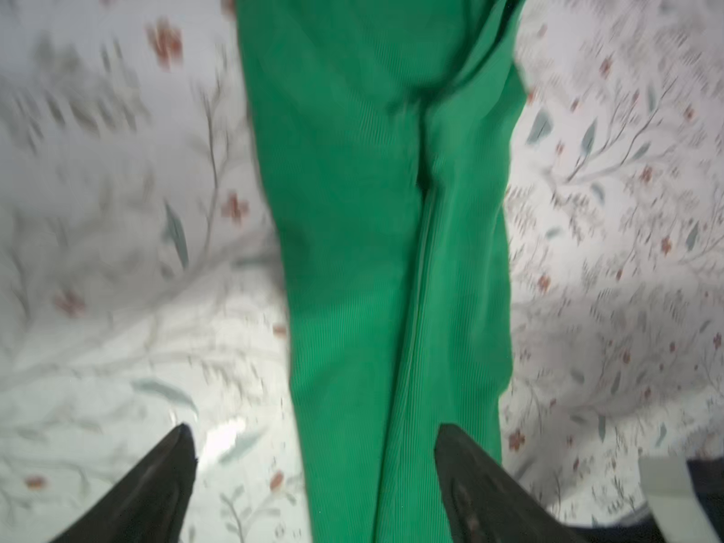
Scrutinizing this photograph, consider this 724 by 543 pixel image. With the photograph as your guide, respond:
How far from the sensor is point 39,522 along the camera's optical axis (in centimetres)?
12.2

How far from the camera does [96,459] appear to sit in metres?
0.131

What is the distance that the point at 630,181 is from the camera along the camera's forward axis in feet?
1.046

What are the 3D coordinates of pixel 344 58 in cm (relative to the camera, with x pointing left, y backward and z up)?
(1.1, -16.9, 11.1)

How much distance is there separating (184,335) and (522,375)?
0.257 meters

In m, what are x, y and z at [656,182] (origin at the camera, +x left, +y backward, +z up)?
(-0.283, -0.339, 0.081)

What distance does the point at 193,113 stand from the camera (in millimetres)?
141

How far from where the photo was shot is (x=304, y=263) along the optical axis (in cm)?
16.8

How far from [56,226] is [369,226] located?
6.02 inches

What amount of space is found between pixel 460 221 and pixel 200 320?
0.563ft

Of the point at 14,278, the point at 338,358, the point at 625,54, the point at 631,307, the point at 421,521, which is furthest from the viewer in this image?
the point at 631,307

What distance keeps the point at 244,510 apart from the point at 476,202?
0.231 meters

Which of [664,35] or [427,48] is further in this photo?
[664,35]

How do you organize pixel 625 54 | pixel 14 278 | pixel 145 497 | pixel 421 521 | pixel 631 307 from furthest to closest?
pixel 631 307, pixel 625 54, pixel 421 521, pixel 14 278, pixel 145 497

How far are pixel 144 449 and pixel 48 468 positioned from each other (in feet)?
0.128

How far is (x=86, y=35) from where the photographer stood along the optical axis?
4.64 inches

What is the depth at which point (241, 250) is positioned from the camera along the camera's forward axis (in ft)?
0.513

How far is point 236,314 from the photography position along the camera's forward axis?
6.20 inches

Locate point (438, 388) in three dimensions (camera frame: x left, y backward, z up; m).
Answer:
(-0.049, -0.214, -0.074)

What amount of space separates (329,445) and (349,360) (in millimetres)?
51

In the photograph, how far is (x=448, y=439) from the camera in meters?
0.091

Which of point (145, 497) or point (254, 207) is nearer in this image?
point (145, 497)
